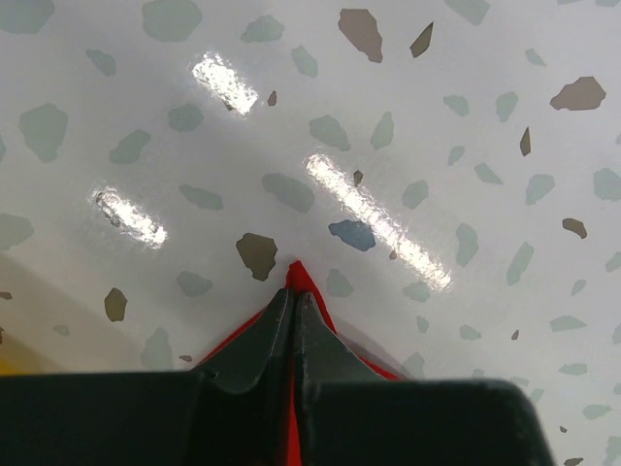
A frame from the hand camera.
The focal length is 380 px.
The distance between the lens and pixel (573, 188) is 0.157 metres.
Along the camera's viewing axis, pixel (440, 431) is 0.031 metres out.
The z-distance from the camera to pixel (166, 119) is 0.132 metres.
As far as I can tell, pixel (19, 38) is 0.121 metres from the camera.
The estimated depth of pixel (143, 239) from the camera is 0.141 metres.
Pixel (515, 283) appears at a camera distance of 0.165 metres.
The range from the camera to pixel (553, 342) is 0.175 metres.
